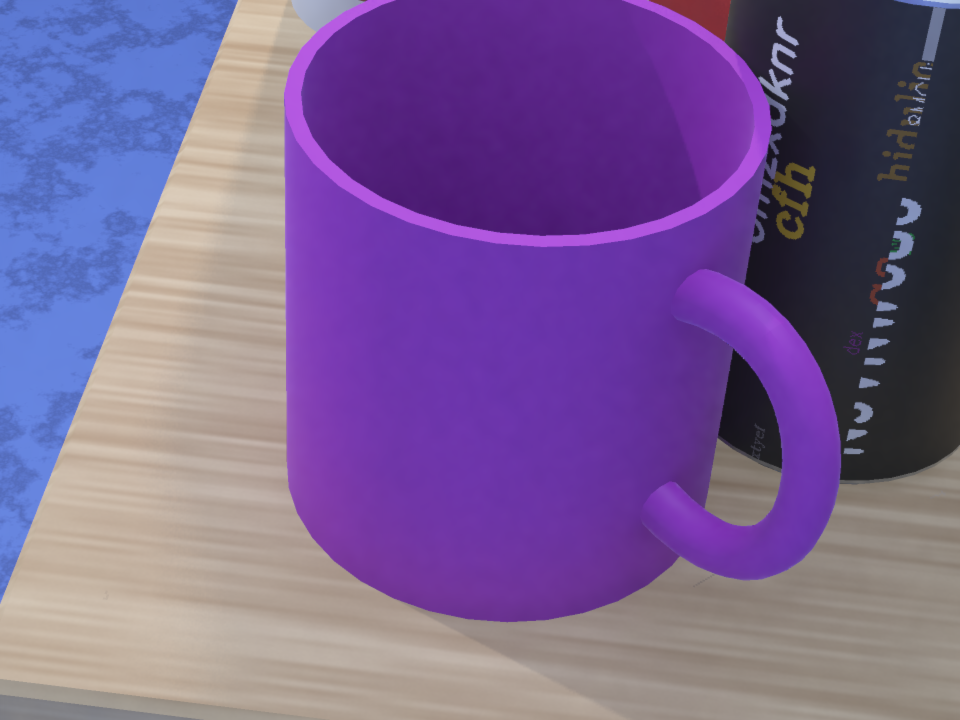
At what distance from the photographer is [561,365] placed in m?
0.360

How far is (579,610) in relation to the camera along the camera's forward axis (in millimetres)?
403

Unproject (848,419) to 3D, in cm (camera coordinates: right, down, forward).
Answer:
(7.4, 1.2, 41.9)

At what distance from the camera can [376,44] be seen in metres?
0.402

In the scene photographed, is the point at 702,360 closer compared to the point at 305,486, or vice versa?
the point at 702,360

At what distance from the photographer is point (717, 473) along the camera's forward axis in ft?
1.432

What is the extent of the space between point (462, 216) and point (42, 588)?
11.7 cm

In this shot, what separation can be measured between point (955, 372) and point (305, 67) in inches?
5.68

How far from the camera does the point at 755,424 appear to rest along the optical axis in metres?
0.428

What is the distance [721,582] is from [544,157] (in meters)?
0.095

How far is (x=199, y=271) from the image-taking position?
47.9 centimetres

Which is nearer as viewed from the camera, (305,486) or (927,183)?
(927,183)

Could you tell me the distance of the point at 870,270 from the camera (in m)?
0.394

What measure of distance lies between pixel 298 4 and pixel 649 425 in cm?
22.9

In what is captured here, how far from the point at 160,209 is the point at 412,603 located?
14.0 centimetres

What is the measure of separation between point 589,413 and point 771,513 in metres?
0.037

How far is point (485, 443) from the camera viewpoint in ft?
1.218

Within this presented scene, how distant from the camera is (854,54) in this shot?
0.367 metres

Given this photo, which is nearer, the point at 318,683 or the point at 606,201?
the point at 318,683

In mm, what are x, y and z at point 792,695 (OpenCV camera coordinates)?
(59, 63, 391)

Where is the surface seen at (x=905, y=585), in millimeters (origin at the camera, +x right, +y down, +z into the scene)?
(85, 45, 414)
